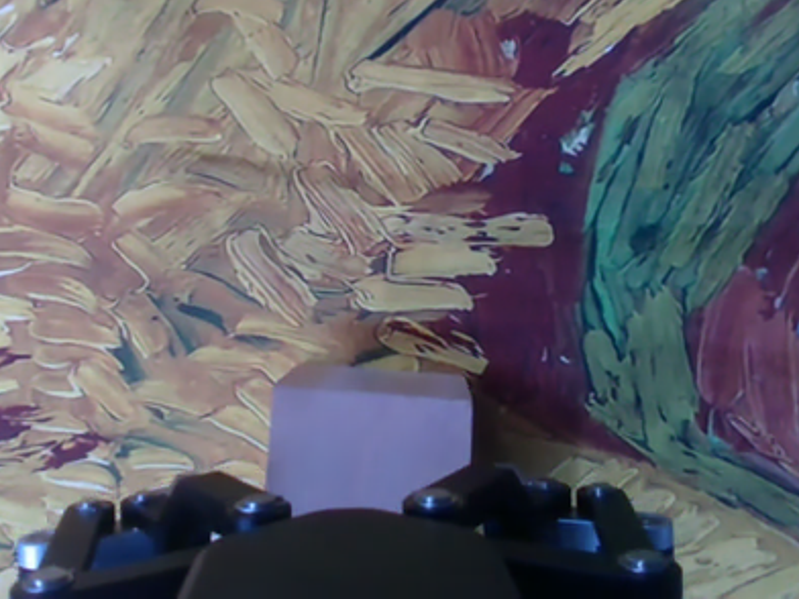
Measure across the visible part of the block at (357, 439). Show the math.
Actual size ≈ 5.8 cm
Opposite edges: (270, 439), (471, 439)
Apparent size = 471 - 270 = 201 px
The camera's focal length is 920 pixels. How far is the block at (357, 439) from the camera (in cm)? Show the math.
Distance = focal length × actual size / apparent size = 920 × 5.8 / 201 = 26.5 cm
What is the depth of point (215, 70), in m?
0.336
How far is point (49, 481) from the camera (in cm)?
33.3
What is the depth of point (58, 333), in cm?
33.5
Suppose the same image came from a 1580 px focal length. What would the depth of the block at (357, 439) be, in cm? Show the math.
Distance = focal length × actual size / apparent size = 1580 × 5.8 / 201 = 45.6 cm
